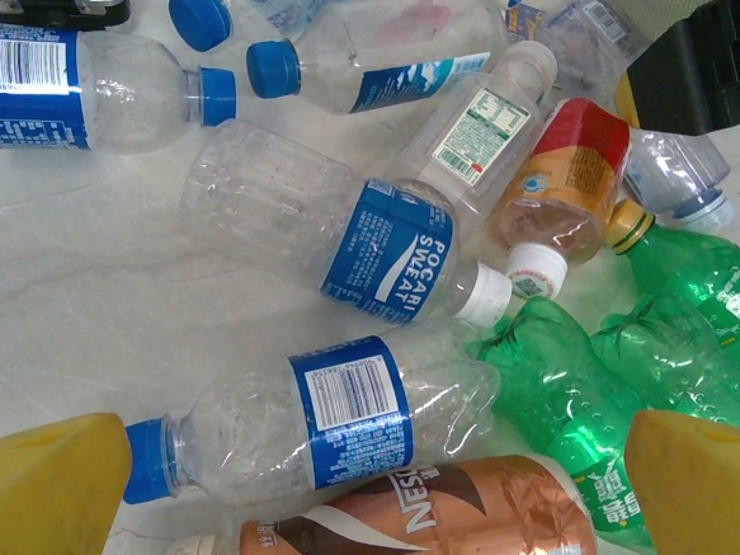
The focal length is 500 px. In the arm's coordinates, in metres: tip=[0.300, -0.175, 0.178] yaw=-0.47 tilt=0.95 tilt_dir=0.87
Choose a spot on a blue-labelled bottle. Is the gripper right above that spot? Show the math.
Blue-labelled bottle: pixel (392, 257)
Spot straight below the gripper: (288, 470)
Offset right in the picture ≈ 0.038 m
Offset up in the picture ≈ 0.087 m
Picture right, in the arm's axes = (cos(yaw), sin(yaw)) = (cos(-0.47), sin(-0.47)) = (0.892, -0.453)
Picture up, in the arm's axes = (-sin(yaw), cos(yaw)) = (0.453, 0.892)
Move = offset right * picture right + offset up * picture up = 0.038 * (0.892, -0.453) + 0.087 * (0.453, 0.892) = (0.073, 0.060) m
Target = tip + move = (0.300, -0.175) + (0.073, 0.060) = (0.373, -0.115) m
Distance to move = sqrt(0.073^2 + 0.060^2) = 0.094 m
Lined up (within 0.02 m)? 0.094 >= 0.02, so no
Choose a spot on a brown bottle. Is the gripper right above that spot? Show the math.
Brown bottle: pixel (430, 523)
Spot straight below the gripper: (288, 470)
Offset right in the picture ≈ 0.054 m
Offset up in the picture ≈ -0.018 m
Picture right, in the arm's axes = (cos(yaw), sin(yaw)) = (cos(-0.47), sin(-0.47)) = (0.892, -0.453)
Picture up, in the arm's axes = (-sin(yaw), cos(yaw)) = (0.453, 0.892)
Move = offset right * picture right + offset up * picture up = 0.054 * (0.892, -0.453) + (-0.018) * (0.453, 0.892) = (0.040, -0.041) m
Target = tip + move = (0.300, -0.175) + (0.040, -0.041) = (0.340, -0.216) m
Distance to move = sqrt(0.040^2 + (-0.041)^2) = 0.057 m
Lined up (within 0.02 m)? 0.057 >= 0.02, so no
